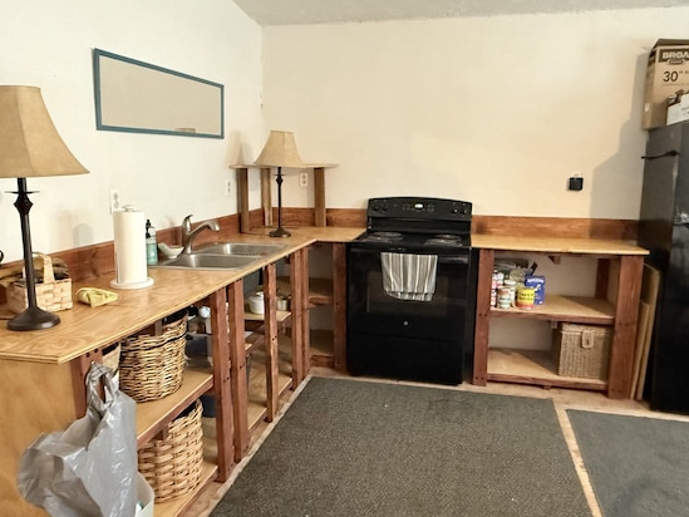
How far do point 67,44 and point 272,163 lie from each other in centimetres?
128

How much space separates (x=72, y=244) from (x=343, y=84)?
2.14 m

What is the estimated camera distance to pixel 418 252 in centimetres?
297

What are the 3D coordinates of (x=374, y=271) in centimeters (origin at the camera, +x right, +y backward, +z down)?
(18, -305, 8)

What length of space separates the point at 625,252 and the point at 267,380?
2.00 m

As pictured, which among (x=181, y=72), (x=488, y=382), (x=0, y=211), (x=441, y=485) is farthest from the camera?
(x=488, y=382)

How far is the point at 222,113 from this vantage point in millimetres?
3053

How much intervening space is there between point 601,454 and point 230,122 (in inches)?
104

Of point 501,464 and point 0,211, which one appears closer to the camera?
point 0,211

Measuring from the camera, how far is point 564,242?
3079 millimetres

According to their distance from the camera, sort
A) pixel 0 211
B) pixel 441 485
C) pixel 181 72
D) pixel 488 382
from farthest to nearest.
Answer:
pixel 488 382 > pixel 181 72 > pixel 441 485 > pixel 0 211

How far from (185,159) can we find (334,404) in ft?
4.94

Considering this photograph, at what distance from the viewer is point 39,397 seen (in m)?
1.36

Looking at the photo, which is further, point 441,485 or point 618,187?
point 618,187

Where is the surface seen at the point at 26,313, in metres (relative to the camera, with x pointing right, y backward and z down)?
(-0.87, -1.46, 0.15)

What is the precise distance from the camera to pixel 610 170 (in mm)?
3205

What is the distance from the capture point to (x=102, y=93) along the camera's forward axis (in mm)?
2083

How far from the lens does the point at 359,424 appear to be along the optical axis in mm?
2625

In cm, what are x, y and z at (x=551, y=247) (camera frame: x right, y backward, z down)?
(116, -291, -6)

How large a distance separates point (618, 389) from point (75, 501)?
9.08 ft

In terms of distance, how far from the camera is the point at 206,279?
6.65 feet

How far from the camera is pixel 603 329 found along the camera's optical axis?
2969 millimetres

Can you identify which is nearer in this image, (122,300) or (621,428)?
(122,300)
